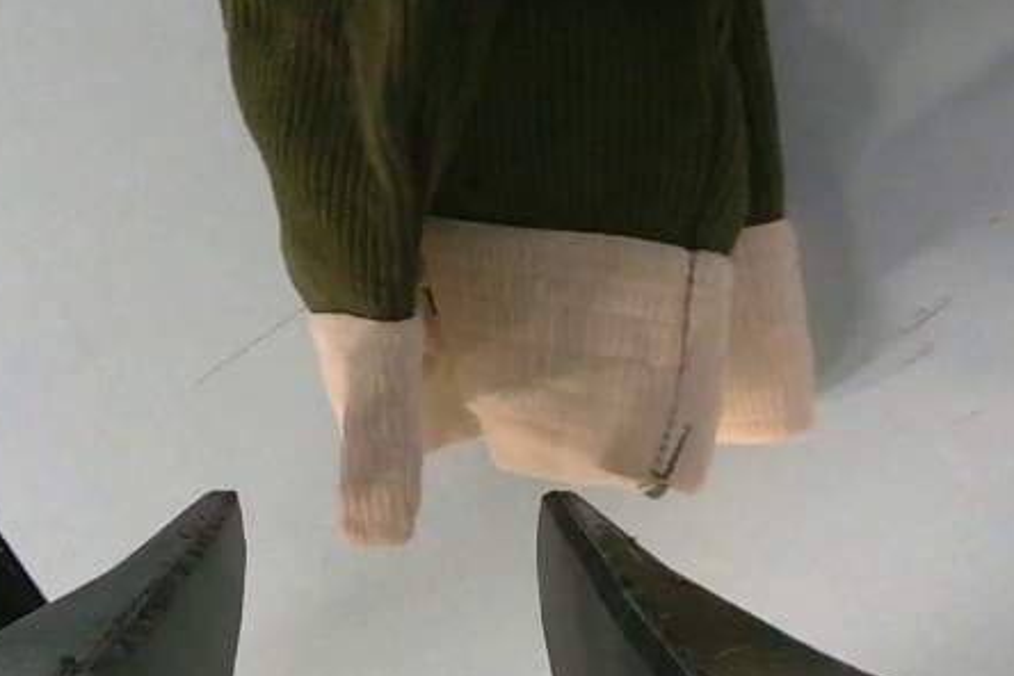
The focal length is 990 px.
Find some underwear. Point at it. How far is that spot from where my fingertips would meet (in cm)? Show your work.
Where the fingertips would meet: at (390, 510), depth ~ 14.9 cm
Underwear: at (492, 97), depth ~ 15.8 cm
Ahead = object depth - fingertip depth = 15.8 - 14.9 = 0.9 cm
Right of the fingertips ~ 1.6 cm
Down from the fingertips ~ -6.5 cm
Total distance = sqrt(ahead**2 + right**2 + down**2) = sqrt(0.9**2 + 1.6**2 + (-6.5)**2) = 6.8 cm
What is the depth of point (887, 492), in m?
0.173
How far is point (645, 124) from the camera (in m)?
0.151
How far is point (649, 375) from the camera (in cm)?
15.1
